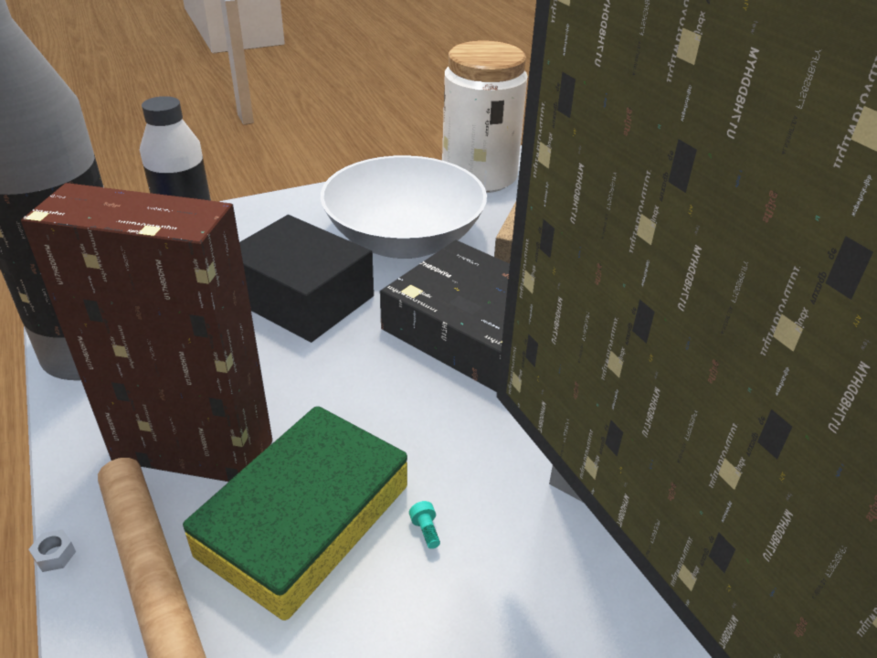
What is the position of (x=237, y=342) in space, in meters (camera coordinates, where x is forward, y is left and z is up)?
(0.416, 0.111, -0.007)

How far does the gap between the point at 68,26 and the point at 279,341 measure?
119.06 inches

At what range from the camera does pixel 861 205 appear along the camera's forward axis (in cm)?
17.9

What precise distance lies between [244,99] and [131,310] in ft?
6.706

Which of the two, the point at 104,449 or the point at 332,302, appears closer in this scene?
the point at 104,449

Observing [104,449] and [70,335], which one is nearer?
[70,335]

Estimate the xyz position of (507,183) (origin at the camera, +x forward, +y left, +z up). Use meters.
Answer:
(0.763, -0.070, 0.148)

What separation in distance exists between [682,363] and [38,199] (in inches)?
15.29

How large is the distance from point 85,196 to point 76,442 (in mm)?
187

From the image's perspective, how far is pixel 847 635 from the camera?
0.727 ft

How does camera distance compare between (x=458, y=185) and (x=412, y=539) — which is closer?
(x=412, y=539)

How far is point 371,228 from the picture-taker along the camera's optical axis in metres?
0.700

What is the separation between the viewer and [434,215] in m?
0.717

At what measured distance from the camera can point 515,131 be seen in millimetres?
732

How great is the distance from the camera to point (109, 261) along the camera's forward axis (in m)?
0.375

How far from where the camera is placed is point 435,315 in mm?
545

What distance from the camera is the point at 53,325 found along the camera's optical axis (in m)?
0.507
